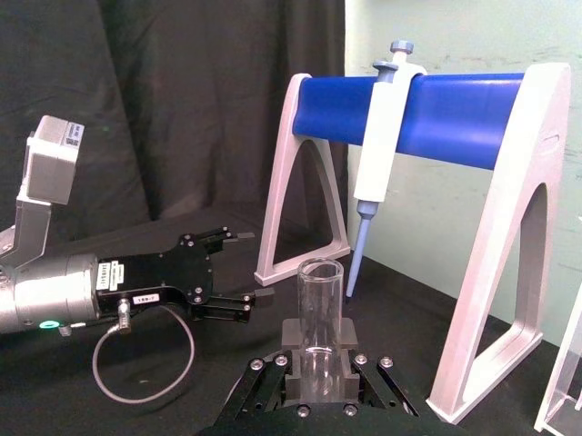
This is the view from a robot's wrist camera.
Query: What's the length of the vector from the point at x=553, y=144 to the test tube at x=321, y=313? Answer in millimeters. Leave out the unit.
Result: 225
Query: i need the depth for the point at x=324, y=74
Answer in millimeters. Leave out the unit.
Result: 806
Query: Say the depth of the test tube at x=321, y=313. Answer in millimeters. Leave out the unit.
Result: 140
